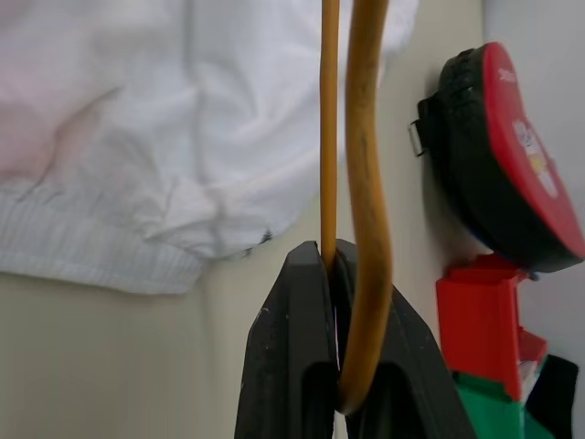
Pixel (366, 114) is at a depth of 5 centimetres.
In this image, the depth of pixel (544, 243) is roughly 32 centimetres.
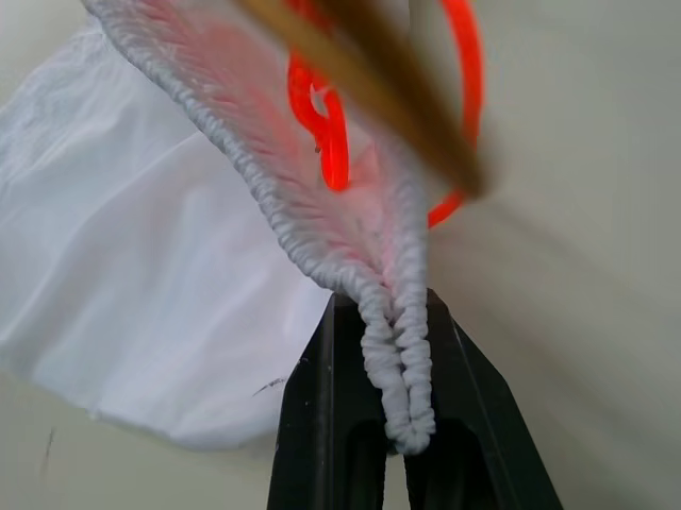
Pixel (358, 277) is at a depth of 7 centimetres.
In this image, the depth of pixel (410, 330) is roughly 6 centimetres.
